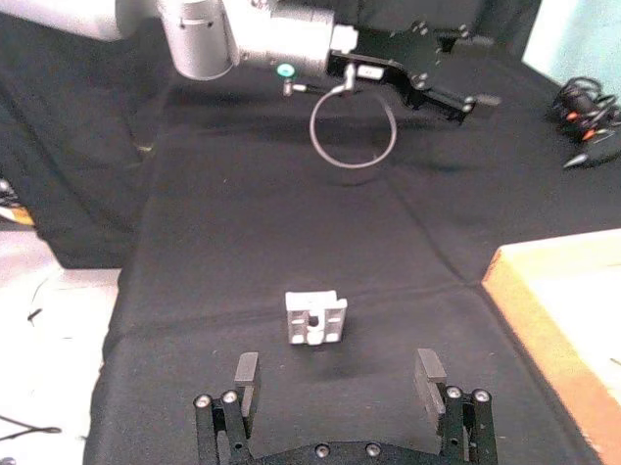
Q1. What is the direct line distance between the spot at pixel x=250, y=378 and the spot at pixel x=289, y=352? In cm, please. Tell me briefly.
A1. Around 11.2 cm, point to point.

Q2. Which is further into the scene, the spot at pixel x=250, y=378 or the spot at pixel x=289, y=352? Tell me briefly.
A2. Looks like the spot at pixel x=289, y=352.

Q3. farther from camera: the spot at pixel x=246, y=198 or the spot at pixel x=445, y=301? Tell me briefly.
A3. The more distant is the spot at pixel x=246, y=198.

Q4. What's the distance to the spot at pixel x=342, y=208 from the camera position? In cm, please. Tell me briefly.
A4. 35.9 cm.

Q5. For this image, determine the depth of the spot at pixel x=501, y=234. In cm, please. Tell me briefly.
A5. The depth is 34.2 cm.

